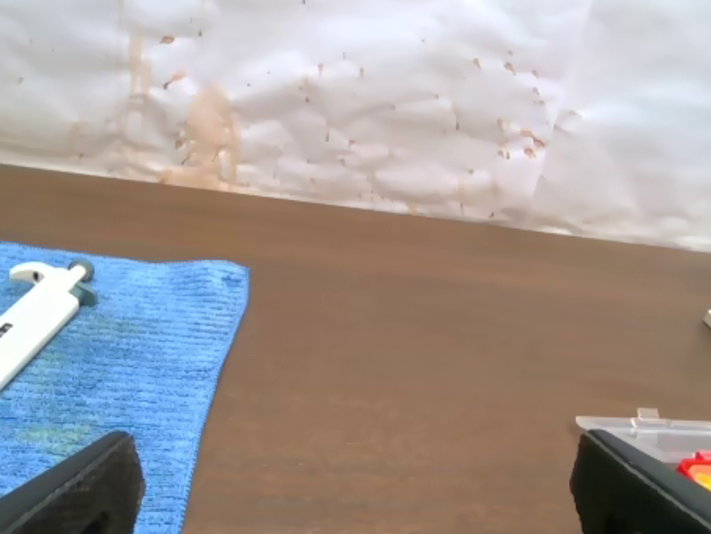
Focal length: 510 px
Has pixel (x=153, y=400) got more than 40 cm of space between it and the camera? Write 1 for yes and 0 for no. 0
